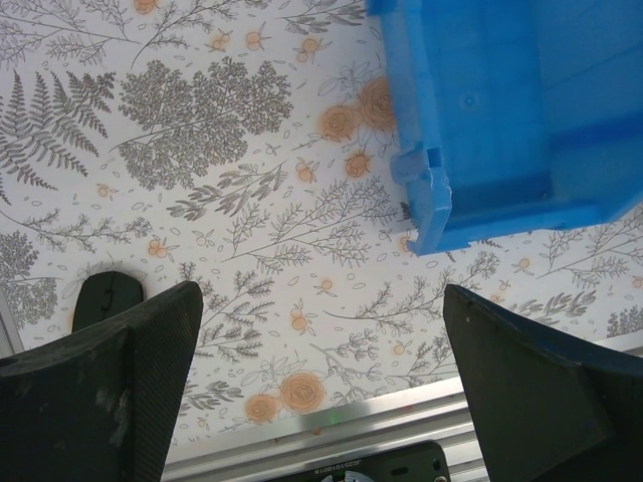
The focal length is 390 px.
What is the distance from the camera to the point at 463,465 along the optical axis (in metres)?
0.375

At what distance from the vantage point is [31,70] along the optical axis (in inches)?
12.91

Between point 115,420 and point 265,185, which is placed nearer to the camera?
point 115,420

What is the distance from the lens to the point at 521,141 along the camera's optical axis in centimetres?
33.8

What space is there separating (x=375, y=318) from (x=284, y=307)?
0.270ft

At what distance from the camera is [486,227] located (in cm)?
29.3

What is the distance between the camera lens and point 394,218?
1.135 feet

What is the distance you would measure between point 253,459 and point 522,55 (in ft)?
1.437

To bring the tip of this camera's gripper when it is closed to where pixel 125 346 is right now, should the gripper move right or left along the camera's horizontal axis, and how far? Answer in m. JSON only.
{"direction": "left", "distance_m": 0.044}

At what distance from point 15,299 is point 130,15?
26.8 centimetres

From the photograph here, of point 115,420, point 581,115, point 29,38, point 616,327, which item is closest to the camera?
point 115,420

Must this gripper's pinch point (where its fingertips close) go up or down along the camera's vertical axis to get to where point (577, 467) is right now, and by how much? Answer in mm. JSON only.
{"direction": "down", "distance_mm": 26}

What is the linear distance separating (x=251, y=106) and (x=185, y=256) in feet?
0.467

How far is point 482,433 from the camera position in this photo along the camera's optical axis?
0.381ft

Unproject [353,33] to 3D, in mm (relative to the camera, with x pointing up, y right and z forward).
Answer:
(175, 30, 328)

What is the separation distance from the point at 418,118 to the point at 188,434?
1.116 ft

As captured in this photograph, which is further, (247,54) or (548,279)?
(548,279)

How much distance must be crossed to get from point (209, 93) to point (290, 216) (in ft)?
0.408

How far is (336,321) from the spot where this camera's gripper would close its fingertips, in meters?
0.214

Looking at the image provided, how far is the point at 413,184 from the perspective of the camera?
0.986 feet

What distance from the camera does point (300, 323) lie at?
0.356m

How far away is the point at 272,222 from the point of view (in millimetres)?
345

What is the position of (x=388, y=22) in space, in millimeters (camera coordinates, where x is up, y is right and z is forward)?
(172, 56, 306)

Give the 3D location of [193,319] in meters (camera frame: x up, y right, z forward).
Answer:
(-0.027, -0.044, 0.138)

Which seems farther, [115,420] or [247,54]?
[247,54]

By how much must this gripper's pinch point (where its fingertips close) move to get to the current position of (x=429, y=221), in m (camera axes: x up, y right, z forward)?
(0.032, 0.070, 0.100)

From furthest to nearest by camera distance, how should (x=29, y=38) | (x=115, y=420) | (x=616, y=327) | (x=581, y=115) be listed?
(x=616, y=327), (x=29, y=38), (x=581, y=115), (x=115, y=420)
